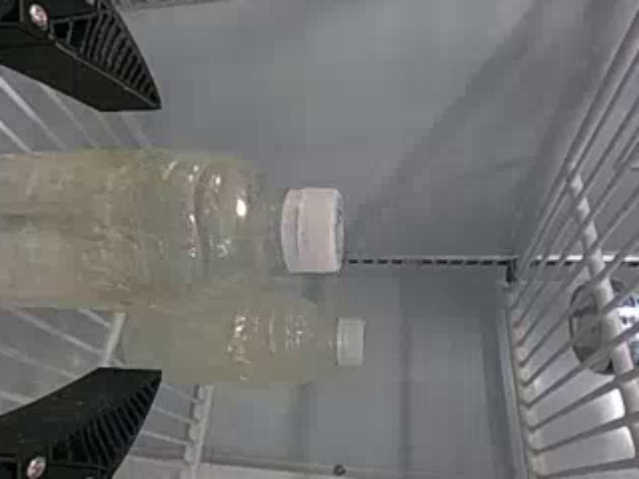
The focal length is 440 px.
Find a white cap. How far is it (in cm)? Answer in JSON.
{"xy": [312, 212], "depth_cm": 14.8}
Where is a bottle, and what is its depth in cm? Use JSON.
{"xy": [100, 230], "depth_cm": 14.2}
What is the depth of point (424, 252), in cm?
41.1
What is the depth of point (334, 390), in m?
0.410
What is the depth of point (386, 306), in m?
0.439
